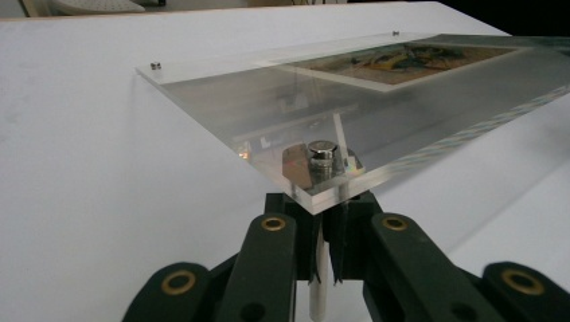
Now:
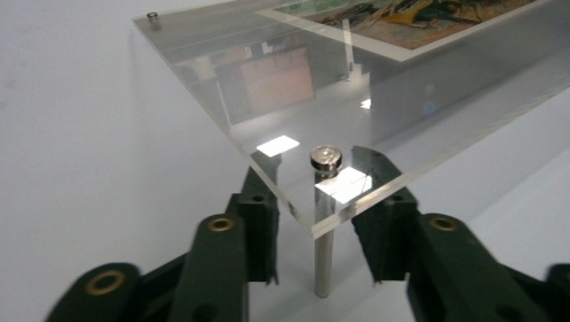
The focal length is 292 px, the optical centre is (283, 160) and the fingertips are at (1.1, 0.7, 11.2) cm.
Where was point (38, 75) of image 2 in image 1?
[39, 111]
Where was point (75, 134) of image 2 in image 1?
[72, 171]
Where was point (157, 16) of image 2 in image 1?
[160, 66]
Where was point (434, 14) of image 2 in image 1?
[409, 64]
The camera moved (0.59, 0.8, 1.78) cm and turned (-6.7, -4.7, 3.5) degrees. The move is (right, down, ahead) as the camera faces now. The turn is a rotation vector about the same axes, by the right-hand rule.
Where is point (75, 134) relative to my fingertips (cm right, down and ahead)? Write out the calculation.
In image 1: (72, 171)
Lens distortion: small
Corrected for the turn = (72, 171) rotated by (6.7, 4.7, -3.5) degrees = (106, 149)
Disparity in x = 106 - 75 = 31 px
Pixels from centre = 106 - 283 = -177 px
Depth = (focal length * move right - pixels from centre * move ahead) / disparity = (292 * 0.59 - (-177) * 1.78) / 31 = (172.28 - (-315.06)) / 31 = 487.34 / 31 = 15.7 cm
Right of the camera = (x - centre x) * depth / focal length = (75 - 283) * 15.7 / 292 = -11.2 cm
Down from the camera = (y - centre y) * depth / focal length = (134 - 160) * 15.7 / 292 = -1.4 cm
Offset = (right, down, depth) - fingertips = (-11.2, -1.4, 15.7) - (1.1, 0.7, 11.2) = (-12.3, -2.1, 4.5) cm
If I closed now, would that point be between the fingertips? no
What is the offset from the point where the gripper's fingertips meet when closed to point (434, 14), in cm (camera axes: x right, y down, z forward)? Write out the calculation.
In image 1: (409, 64)
Lens distortion: too large to triangulate
Depth by eye ≈ 16.5 cm
Right of the camera ≈ 8.6 cm
Down from the camera ≈ -8.4 cm
Offset = (right, down, depth) - fingertips = (8.6, -8.4, 16.5) - (1.1, 0.7, 11.2) = (7.5, -9.1, 5.3) cm
If I closed now, would that point be between the fingertips? no
